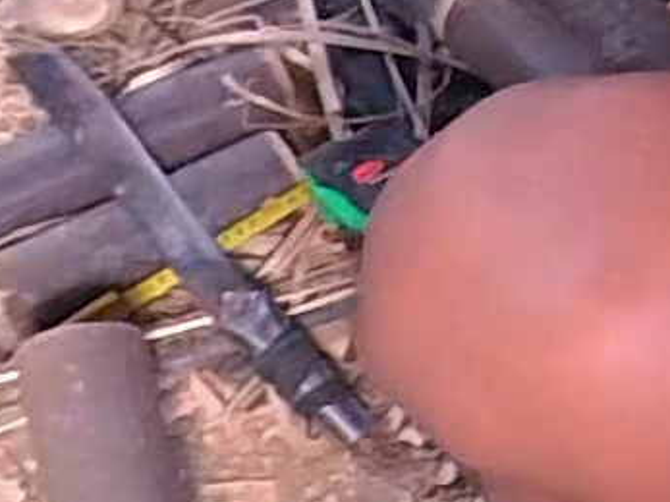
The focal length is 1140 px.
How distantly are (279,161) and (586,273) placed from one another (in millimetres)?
523

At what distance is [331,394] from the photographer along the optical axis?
0.697m

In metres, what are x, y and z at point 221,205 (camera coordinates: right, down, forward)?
(-0.075, -0.029, 0.754)

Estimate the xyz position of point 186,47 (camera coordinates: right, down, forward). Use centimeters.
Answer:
(-10.2, -14.0, 79.4)

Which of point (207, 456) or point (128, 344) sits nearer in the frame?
point (128, 344)

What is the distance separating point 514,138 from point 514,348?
1.87 inches

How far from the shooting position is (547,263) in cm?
24.2

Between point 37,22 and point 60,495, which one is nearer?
point 60,495

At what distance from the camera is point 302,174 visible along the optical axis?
74.2 cm

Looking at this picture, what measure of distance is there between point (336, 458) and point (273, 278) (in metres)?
0.132

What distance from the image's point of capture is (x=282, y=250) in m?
0.780

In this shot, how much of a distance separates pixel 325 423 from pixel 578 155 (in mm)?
479

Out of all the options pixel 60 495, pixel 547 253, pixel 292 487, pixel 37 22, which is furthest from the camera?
pixel 37 22

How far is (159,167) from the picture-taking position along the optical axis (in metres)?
0.750

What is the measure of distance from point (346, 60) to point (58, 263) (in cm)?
24.5

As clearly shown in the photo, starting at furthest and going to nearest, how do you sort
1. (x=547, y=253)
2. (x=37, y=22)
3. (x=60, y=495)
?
(x=37, y=22) → (x=60, y=495) → (x=547, y=253)

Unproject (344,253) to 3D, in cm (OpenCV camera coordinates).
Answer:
(0.7, 0.2, 76.7)

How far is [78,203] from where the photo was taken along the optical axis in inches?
29.28

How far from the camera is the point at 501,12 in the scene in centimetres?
74.1

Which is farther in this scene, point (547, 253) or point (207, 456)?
point (207, 456)

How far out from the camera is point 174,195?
734 mm

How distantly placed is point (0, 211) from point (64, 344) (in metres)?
0.158

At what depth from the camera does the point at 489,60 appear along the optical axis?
29.72 inches
